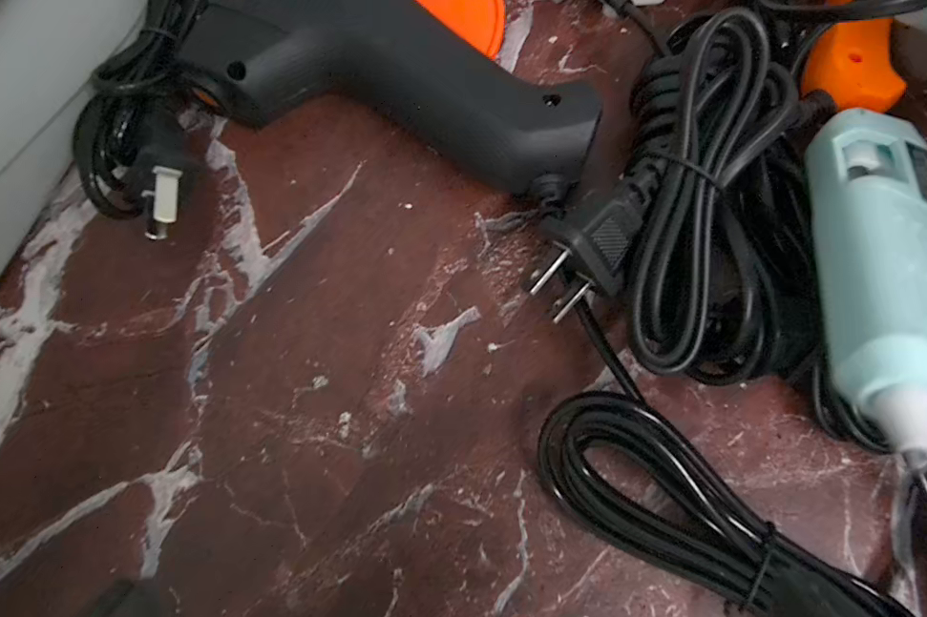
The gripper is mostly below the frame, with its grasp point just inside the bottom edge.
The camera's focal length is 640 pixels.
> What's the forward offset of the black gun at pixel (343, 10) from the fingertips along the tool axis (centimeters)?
About 16.1 cm.
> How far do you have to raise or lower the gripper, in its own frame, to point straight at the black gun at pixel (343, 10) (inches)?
The gripper should go 2.2 in up.
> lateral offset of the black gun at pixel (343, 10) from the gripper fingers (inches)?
About 1.6 in left, I think.
